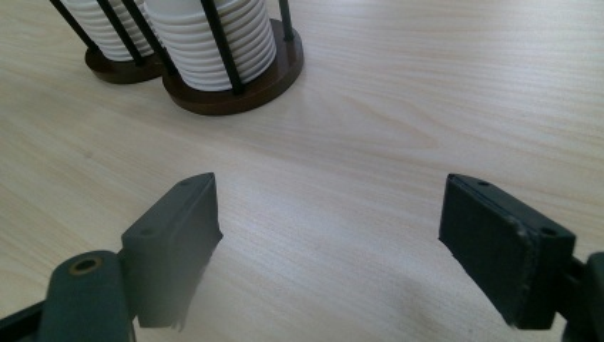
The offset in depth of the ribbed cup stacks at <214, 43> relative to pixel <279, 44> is -5.0 cm.
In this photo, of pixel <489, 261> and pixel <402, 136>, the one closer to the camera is pixel <489, 261>.
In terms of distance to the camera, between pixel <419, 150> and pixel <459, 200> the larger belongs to pixel <419, 150>.
